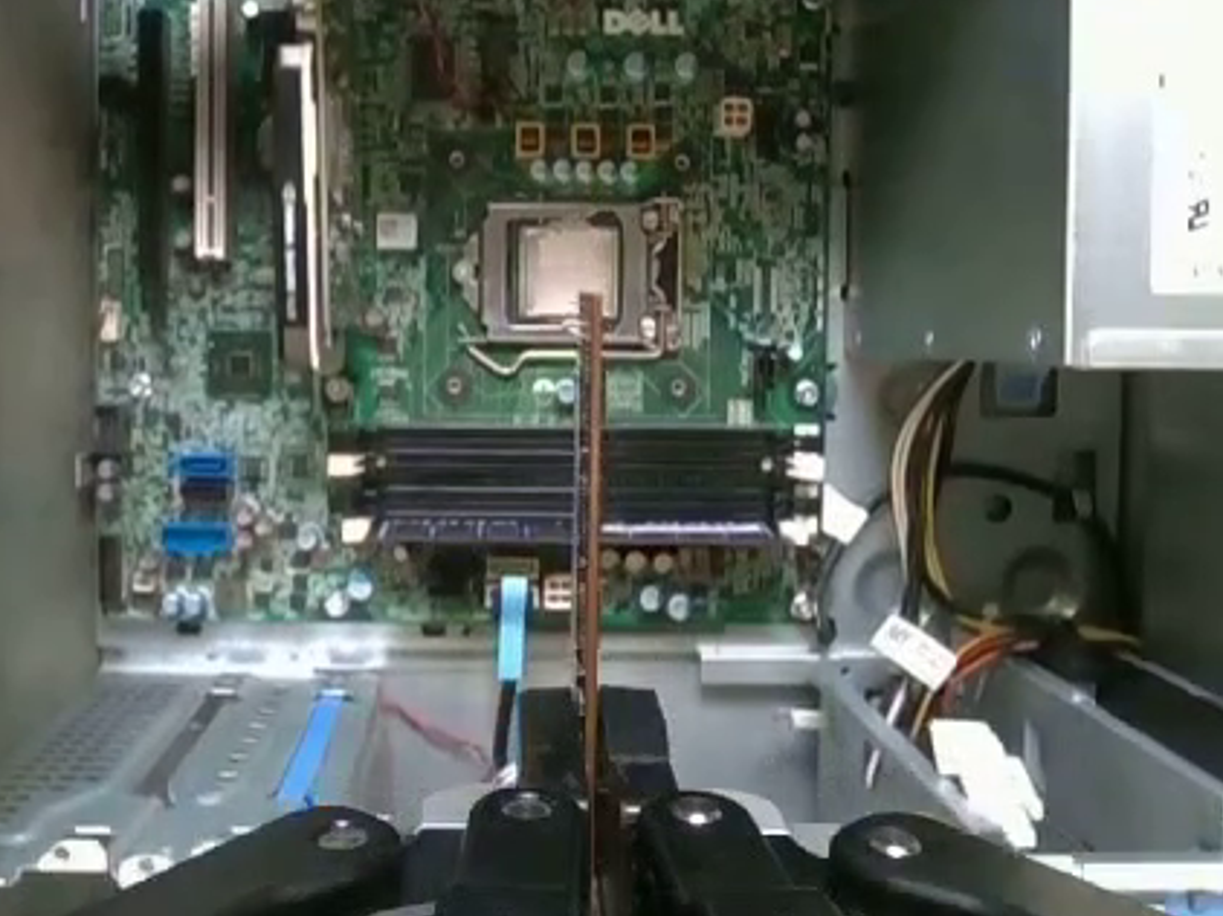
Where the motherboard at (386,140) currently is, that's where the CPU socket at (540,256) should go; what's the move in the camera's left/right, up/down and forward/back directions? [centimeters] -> 5.1 centimetres left / 3.9 centimetres up / 0.3 centimetres forward
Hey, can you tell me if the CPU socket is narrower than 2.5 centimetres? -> no
